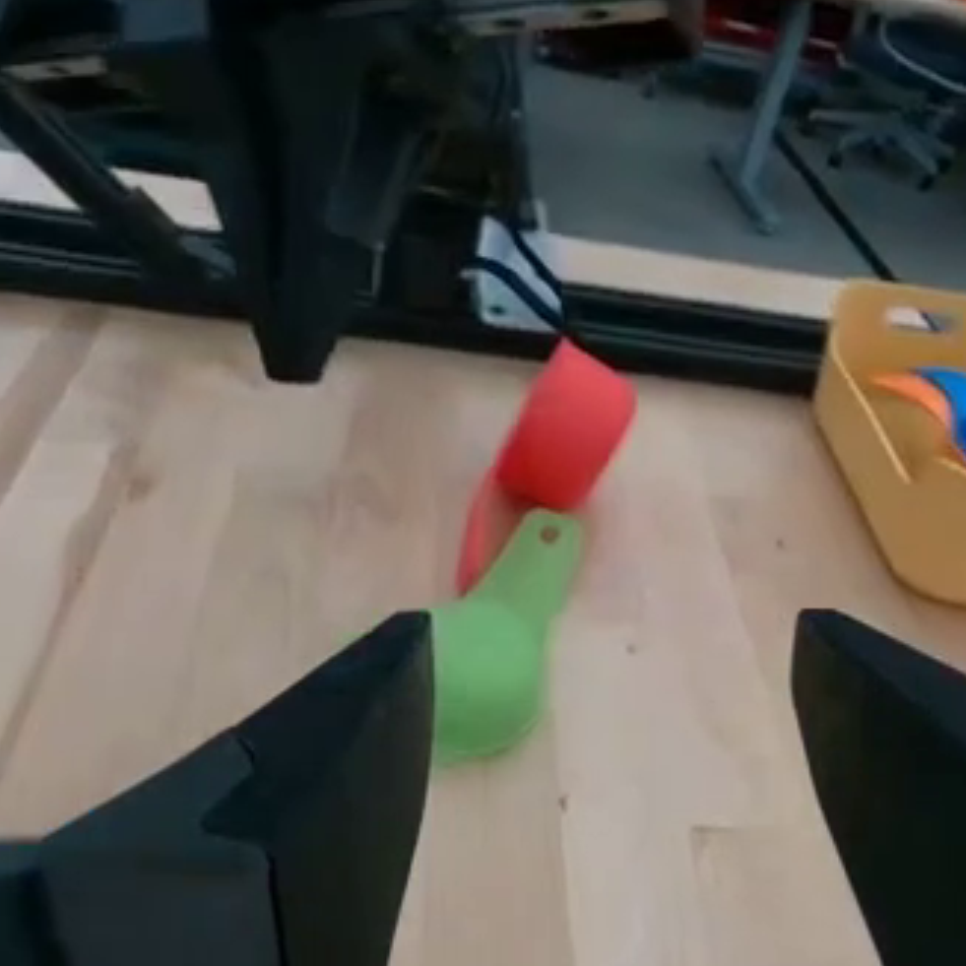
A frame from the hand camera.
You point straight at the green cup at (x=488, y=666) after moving 0.021 meters to the left and 0.125 meters down.
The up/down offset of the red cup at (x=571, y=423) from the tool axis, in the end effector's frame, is 0.068 meters down.
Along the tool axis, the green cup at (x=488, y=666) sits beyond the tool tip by 0.203 meters.
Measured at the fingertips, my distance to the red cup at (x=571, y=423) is 0.321 meters.
